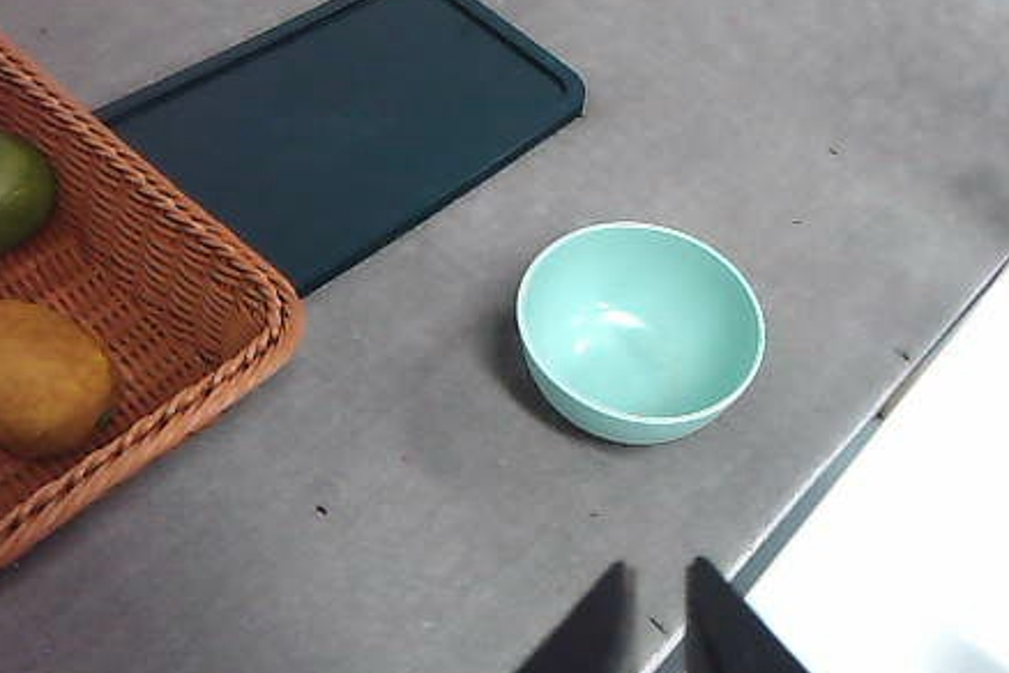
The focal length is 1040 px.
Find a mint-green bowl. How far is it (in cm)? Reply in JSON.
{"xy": [641, 333], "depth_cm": 55.9}
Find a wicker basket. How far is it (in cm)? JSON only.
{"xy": [125, 282], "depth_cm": 49.9}
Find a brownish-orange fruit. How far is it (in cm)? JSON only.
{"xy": [24, 376], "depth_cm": 41.6}
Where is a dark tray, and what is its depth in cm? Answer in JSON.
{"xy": [346, 121], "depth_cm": 60.4}
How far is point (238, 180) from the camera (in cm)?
56.3
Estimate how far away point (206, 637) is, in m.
0.425
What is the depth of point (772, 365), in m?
0.570
